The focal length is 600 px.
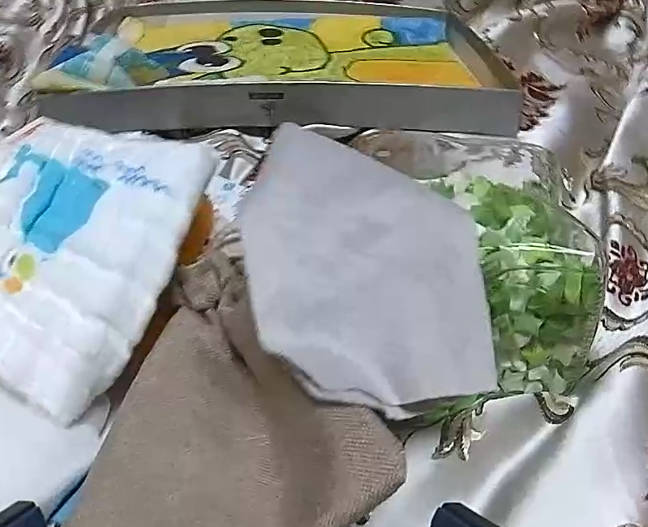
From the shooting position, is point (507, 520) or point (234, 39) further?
point (234, 39)

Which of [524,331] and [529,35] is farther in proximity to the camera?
[529,35]

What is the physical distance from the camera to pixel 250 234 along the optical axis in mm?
184

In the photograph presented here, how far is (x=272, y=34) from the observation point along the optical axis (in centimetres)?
58.3

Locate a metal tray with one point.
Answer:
[272, 110]

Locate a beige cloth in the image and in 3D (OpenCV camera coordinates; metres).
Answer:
(231,463), at (-0.029, 0.063, 0.182)

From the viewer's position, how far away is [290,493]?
165 millimetres

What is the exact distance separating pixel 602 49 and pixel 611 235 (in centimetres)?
43.4

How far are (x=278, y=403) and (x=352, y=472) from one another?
4.3cm

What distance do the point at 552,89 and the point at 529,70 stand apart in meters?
0.056

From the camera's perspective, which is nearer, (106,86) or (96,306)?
(96,306)

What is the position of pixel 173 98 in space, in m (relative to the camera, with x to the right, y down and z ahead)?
(-0.100, -0.116, 0.398)

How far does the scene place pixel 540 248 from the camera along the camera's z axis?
0.773ft

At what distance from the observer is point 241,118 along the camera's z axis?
0.412 meters

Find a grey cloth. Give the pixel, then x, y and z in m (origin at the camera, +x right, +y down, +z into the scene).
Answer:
[354, 278], at (0.009, 0.004, 0.180)

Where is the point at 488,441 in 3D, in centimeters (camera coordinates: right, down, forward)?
(6.1, 6.2, 20.7)

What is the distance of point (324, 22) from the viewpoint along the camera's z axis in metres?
0.603

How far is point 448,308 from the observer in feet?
0.586

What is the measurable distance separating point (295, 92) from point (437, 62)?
0.210 meters

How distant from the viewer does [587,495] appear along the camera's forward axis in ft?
0.604
